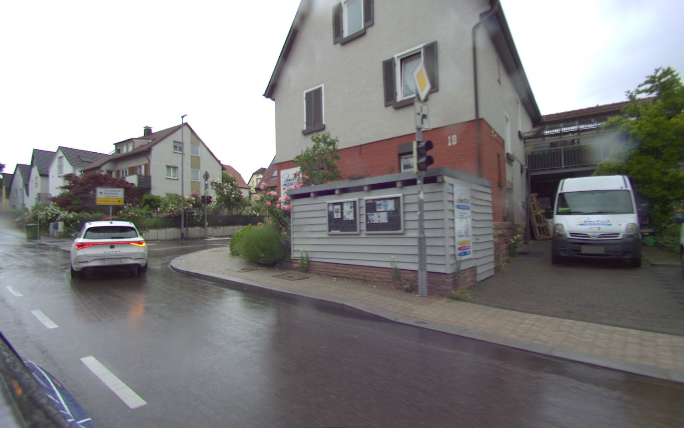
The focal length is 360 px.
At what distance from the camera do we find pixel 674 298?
6217 mm

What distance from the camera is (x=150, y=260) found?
9.02 metres

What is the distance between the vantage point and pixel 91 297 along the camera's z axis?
21.4m

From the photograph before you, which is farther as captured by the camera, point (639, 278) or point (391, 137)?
point (391, 137)

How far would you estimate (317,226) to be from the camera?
9.00m

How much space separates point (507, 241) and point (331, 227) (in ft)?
18.7

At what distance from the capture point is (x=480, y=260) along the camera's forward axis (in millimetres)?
8055

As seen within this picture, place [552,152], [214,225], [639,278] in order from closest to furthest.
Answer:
1. [639,278]
2. [552,152]
3. [214,225]

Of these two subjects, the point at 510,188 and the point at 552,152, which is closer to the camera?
the point at 510,188

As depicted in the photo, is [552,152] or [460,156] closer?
[460,156]

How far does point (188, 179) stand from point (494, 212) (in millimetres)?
34809

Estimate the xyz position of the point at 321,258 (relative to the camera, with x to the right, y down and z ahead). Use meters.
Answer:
(-0.38, 1.12, 8.90)

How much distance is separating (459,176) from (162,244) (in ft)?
65.9

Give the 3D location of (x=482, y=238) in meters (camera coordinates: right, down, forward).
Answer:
(3.37, 0.57, 8.24)

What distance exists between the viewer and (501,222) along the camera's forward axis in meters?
10.2

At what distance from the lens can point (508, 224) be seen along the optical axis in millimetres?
11001

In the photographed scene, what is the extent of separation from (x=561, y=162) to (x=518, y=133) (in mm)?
2696

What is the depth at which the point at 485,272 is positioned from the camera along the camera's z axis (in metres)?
8.33

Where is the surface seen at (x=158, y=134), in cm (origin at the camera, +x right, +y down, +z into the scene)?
(-1952, -827, 3898)

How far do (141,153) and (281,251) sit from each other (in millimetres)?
31346

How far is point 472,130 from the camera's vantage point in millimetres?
9556

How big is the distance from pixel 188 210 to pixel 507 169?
66.6 ft

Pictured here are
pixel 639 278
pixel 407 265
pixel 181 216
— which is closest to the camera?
pixel 407 265
